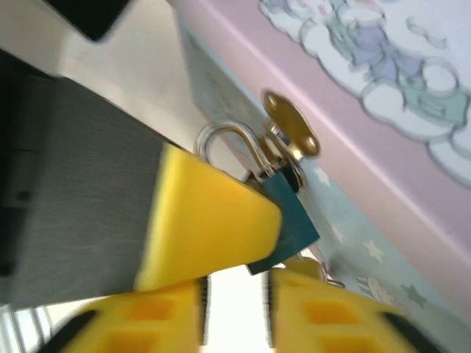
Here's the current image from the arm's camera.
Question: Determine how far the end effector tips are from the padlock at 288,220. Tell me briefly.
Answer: Measured from the fingertips, the padlock at 288,220 is 0.025 metres away.

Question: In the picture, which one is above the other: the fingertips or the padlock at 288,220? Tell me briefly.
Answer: The padlock at 288,220 appears above the fingertips in the picture.

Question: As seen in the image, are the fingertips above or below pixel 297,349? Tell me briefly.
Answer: In the image, the fingertips are above pixel 297,349.

